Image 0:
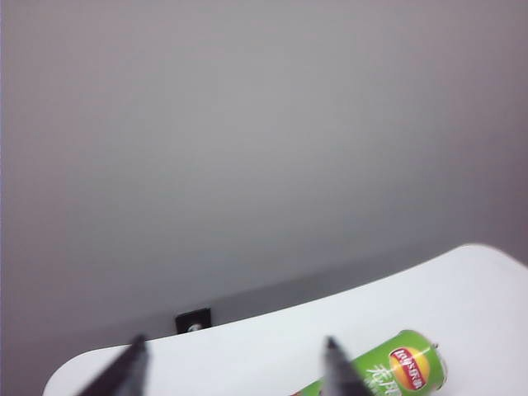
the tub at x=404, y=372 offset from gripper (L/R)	14cm to the right
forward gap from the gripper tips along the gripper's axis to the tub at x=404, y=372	18cm
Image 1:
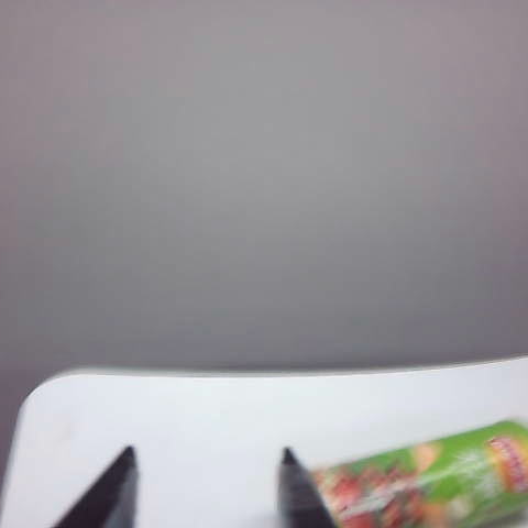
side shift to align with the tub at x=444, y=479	14cm to the right
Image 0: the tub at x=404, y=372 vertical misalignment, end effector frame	25cm down
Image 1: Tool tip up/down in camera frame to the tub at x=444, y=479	down
